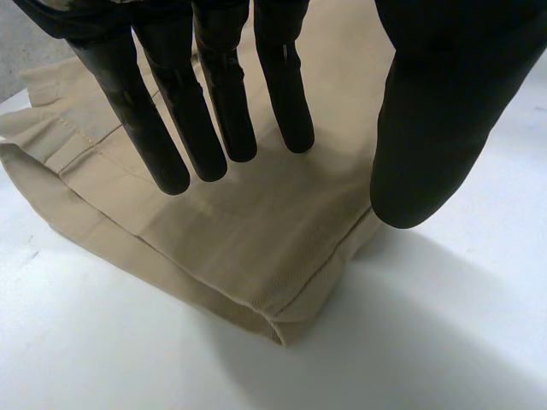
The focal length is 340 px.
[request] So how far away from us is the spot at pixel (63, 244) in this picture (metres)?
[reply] approximately 0.358 metres
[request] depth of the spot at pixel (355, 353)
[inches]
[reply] approximately 10.0 inches
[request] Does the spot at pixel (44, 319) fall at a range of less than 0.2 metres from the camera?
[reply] no
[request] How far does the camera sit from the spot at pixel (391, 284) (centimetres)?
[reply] approximately 28.2 centimetres
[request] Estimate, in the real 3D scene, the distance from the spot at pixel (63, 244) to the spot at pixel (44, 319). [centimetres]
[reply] approximately 8.2 centimetres
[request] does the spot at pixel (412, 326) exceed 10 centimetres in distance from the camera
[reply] yes
